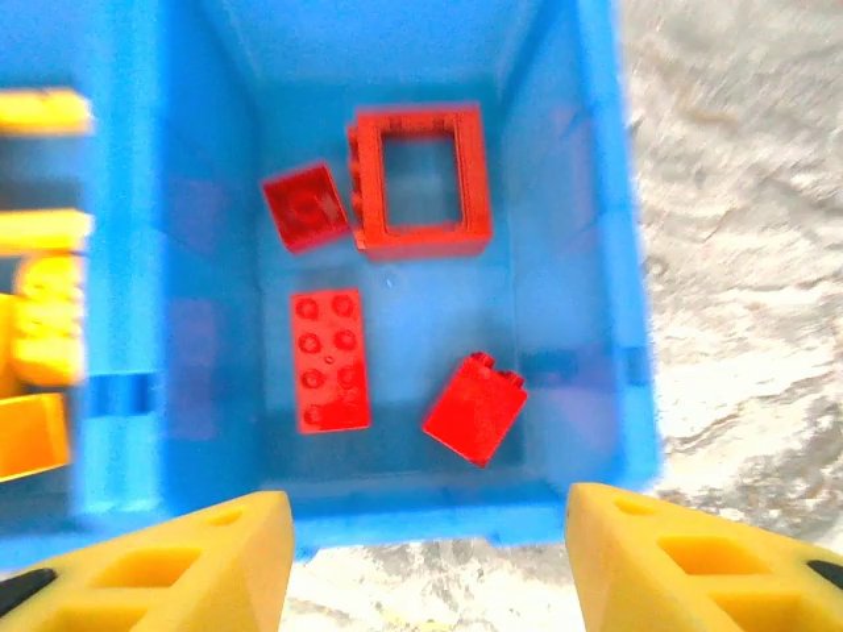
Going from the bottom of the image toward the top, which do you get to later: the small red brick located at <306, 206> or the tilted red brick located at <473, 408>? the small red brick
If this photo were turned upside down, would the tilted red brick located at <473, 408> show up to the right or left of the small red brick located at <306, 206>? left
Does moving the small red brick located at <306, 206> a short way to the right in the image take it farther from the tilted red brick located at <473, 408>? no
